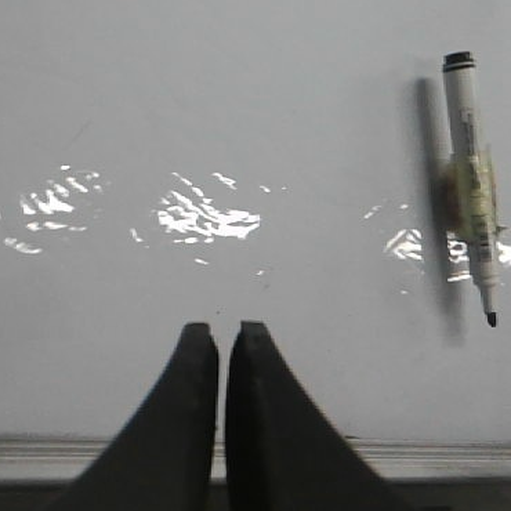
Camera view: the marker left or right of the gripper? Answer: right
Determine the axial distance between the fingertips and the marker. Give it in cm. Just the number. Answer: 21.1
